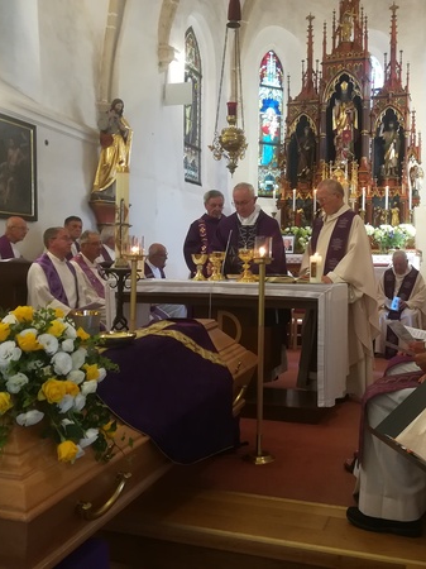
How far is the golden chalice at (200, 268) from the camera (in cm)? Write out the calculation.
Endpoints: (199, 253), (201, 280)
Actual size ≈ 24.5 cm
Size in pixels = √((201 − 199)² + (280 − 253)²) = 27 px
Focal length ≈ 600 px
Distance = focal length × actual size / size in pixels = 600 × 24.5 / 27 = 544.4 cm
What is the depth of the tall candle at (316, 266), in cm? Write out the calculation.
Endpoints: (316, 253), (316, 282)
Actual size ≈ 24.3 cm
Size in pixels = 282 − 253 = 29 px
Distance = focal length × actual size / size in pixels = 600 × 24.3 / 29 = 502.8 cm
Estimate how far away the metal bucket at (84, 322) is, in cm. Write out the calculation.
Endpoints: (70, 314), (101, 314)
Actual size ≈ 12.7 cm
Size in pixels = 101 − 70 = 31 px
Distance = focal length × actual size / size in pixels = 600 × 12.7 / 31 = 245.8 cm
